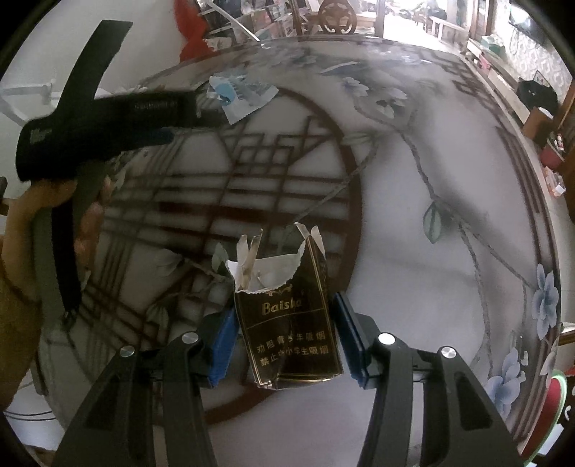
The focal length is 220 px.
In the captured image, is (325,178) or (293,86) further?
(293,86)

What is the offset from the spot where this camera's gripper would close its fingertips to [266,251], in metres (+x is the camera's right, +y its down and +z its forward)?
(-0.016, -0.030, 0.020)

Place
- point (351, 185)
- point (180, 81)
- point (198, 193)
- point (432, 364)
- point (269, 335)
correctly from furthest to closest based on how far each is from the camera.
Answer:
1. point (180, 81)
2. point (198, 193)
3. point (351, 185)
4. point (269, 335)
5. point (432, 364)

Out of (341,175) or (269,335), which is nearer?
(269,335)

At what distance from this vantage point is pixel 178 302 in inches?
5.83

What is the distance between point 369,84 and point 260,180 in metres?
0.188

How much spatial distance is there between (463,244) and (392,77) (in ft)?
0.765

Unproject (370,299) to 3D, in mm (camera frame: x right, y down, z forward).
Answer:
(50, 35, 124)

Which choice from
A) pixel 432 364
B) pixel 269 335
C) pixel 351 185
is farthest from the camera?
pixel 351 185

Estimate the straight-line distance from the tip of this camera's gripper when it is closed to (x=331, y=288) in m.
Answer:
0.027

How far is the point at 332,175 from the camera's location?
162 mm

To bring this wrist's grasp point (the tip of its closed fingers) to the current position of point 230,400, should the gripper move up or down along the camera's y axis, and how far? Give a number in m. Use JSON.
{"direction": "down", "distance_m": 0.067}

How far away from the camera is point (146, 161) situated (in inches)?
8.91

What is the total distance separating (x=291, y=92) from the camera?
21.8 cm

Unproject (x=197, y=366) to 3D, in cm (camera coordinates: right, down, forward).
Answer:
(-3.1, 4.3, 6.3)

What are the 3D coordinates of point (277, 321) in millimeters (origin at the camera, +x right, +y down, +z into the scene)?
(-5, 38, 103)

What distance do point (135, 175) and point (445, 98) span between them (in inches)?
15.83

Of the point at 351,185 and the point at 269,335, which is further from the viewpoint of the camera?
the point at 351,185

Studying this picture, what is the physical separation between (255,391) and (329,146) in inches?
7.61

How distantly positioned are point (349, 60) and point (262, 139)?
21.3 cm

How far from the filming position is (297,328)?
0.331 feet

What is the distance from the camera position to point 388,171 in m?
0.154

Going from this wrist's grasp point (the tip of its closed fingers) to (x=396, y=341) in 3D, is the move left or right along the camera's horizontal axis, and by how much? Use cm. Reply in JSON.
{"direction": "right", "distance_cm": 4.0}

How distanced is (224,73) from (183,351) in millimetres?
402

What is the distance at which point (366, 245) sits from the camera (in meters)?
0.137

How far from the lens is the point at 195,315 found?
0.465 ft

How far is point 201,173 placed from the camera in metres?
0.191
